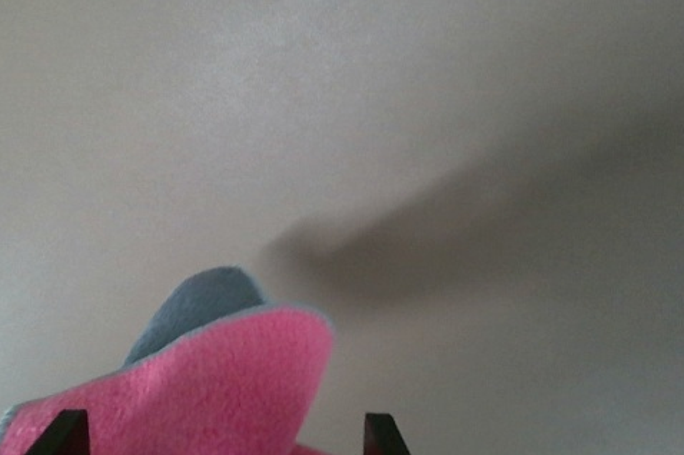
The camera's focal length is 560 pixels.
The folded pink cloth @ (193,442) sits 2.1 cm from the gripper's fingertips.
